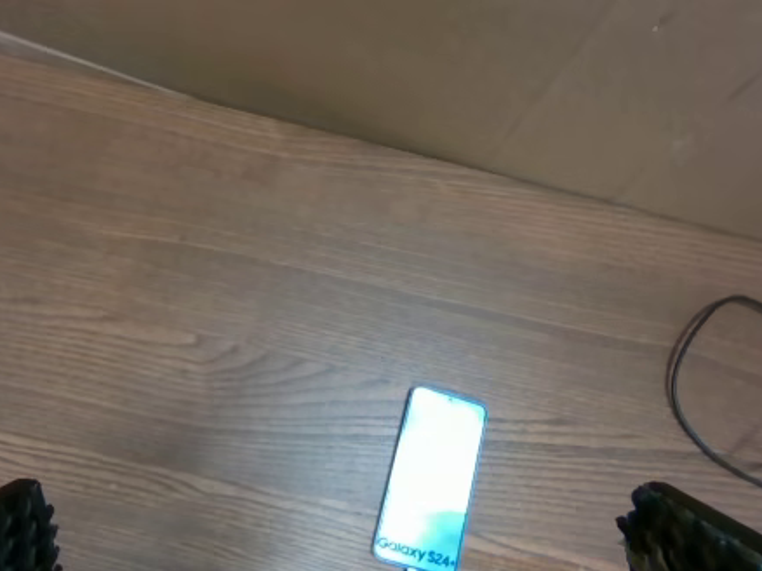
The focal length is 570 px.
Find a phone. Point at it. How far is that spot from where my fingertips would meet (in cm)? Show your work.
Where the fingertips would meet: at (321, 515), depth ≈ 9.5 cm
Phone: at (427, 497), depth ≈ 50.5 cm
Forward = object depth - fingertip depth = 50.5 - 9.5 = 41.0 cm
Right of the fingertips ≈ 9.0 cm
Down from the fingertips ≈ 12.9 cm
Straight-line distance = √(forward² + right² + down²) = √(41.0² + 9.0² + 12.9²) = 43.9 cm
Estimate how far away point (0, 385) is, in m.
0.492
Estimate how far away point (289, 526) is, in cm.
48.8
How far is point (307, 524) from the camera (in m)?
0.491
